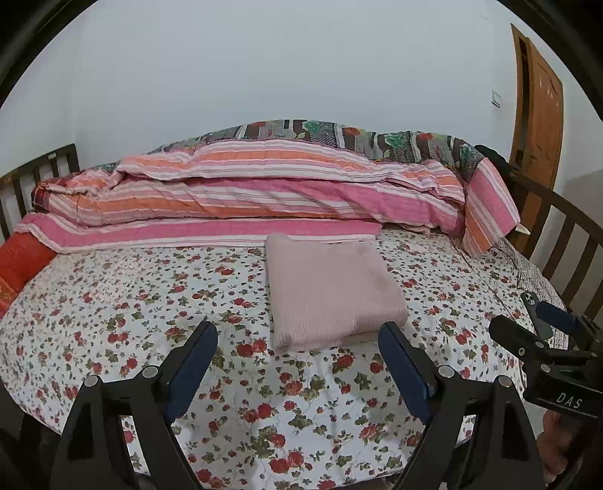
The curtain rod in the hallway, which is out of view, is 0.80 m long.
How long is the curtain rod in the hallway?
0.80 m
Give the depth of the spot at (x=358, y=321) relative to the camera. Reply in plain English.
293 mm or so.
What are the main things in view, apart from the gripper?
Bed, flowered sheet, striped bedding, folded pink knit, wall, door
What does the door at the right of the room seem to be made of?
It seems to be made of wood.
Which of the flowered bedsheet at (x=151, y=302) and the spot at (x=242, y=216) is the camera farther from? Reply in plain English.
The spot at (x=242, y=216), I'd say.
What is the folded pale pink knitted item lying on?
It is lying on the flowered sheet on the bed.
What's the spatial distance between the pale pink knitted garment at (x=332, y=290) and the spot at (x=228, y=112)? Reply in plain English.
Best guess: 780 mm.
